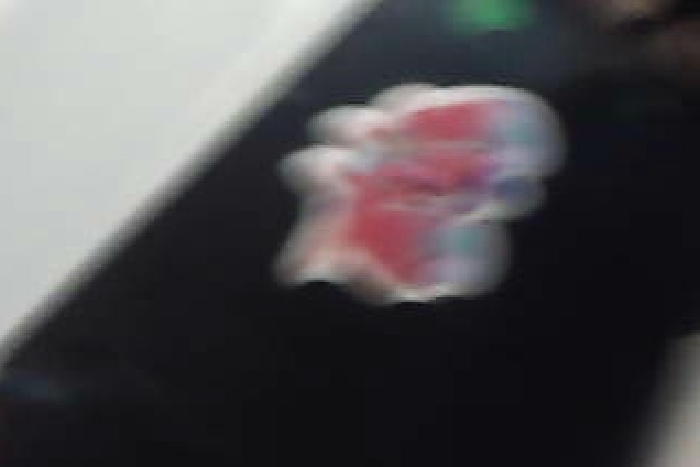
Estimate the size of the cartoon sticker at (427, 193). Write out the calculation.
Real span ≈ 4.0 cm
Edge pixels: (300, 193), (540, 193)
Apparent span = 540 - 300 = 240 px
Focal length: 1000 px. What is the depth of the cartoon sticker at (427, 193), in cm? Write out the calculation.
Distance from the camera = focal length * real span / apparent span = 1000 * 4.0 / 240 = 16.7 cm
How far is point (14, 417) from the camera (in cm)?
12.1
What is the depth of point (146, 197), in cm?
17.4
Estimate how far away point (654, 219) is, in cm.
16.7
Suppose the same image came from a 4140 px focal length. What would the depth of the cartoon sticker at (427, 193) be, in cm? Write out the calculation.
Distance from the camera = focal length * real span / apparent span = 4140 * 4.0 / 240 = 69.0 cm
